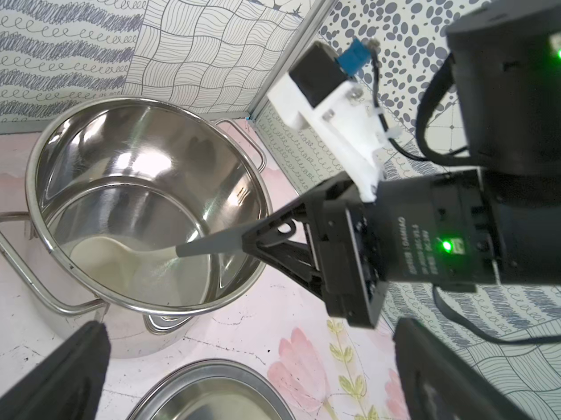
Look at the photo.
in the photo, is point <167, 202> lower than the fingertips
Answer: no
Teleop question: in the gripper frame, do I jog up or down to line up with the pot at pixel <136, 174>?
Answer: down
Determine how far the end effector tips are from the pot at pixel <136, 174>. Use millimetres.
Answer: 436
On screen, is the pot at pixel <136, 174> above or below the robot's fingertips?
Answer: above
